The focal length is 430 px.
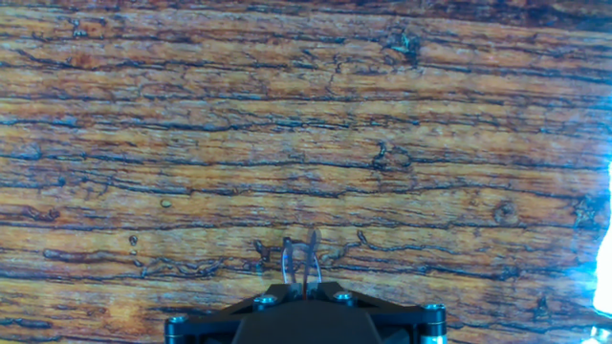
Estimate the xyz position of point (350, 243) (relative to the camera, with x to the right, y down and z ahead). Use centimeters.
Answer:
(2.8, 4.6, 30.2)

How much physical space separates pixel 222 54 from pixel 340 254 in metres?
0.16

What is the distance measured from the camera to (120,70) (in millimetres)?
284

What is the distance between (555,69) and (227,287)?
0.27m

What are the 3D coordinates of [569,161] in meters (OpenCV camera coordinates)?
(0.183, -0.011, 0.306)

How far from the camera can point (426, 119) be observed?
29.8 cm

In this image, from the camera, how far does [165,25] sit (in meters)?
0.28

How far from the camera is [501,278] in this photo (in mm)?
310

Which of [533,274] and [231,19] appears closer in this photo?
[231,19]

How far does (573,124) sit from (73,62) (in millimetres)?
342

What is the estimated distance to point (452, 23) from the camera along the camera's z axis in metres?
0.29

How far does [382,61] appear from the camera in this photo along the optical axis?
29.3 centimetres

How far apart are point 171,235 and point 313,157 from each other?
0.362 ft

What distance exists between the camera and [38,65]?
281 mm

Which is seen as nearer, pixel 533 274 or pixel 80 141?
pixel 80 141

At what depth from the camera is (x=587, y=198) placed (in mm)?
309

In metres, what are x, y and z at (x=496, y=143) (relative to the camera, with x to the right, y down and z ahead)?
(0.130, -0.024, 0.302)

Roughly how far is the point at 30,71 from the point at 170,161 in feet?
0.35

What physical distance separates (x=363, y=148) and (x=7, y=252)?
251 mm

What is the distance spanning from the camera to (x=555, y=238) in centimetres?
31.0
